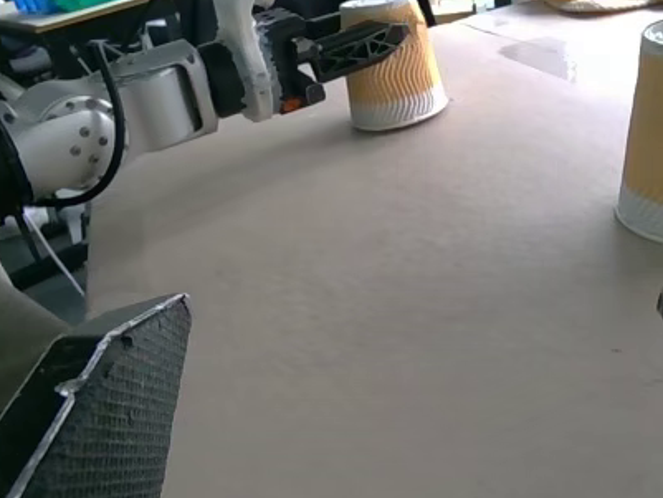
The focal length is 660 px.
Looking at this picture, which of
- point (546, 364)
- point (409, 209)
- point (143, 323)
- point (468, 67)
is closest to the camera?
point (143, 323)

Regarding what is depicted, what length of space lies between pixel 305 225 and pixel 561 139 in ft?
0.555

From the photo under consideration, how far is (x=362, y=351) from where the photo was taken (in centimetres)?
27.2

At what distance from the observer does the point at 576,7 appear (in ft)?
2.102

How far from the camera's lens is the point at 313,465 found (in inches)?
8.88

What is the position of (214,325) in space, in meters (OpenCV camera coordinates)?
(-0.055, 0.036, 0.314)

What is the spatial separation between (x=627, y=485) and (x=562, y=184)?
200mm

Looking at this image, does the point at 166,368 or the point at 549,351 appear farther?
the point at 549,351

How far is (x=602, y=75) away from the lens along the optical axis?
0.488m

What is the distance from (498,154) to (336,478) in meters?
0.254

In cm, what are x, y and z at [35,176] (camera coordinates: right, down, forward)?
(-16.3, -4.0, 36.9)

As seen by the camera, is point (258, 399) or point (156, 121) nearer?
point (258, 399)

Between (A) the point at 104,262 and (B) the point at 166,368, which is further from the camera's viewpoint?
(A) the point at 104,262

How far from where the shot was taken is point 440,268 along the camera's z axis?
0.311 meters

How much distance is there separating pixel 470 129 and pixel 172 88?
0.198 meters

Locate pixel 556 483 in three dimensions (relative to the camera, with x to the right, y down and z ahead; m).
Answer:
(0.068, 0.071, 0.196)

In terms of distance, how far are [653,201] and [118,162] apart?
0.929 feet

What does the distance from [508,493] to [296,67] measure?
302 millimetres

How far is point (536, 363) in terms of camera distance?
242 mm

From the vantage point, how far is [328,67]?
0.431 meters

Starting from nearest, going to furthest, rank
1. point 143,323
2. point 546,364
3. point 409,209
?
point 143,323, point 546,364, point 409,209

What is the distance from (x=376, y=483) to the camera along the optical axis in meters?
0.213

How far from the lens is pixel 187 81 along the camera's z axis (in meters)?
0.401
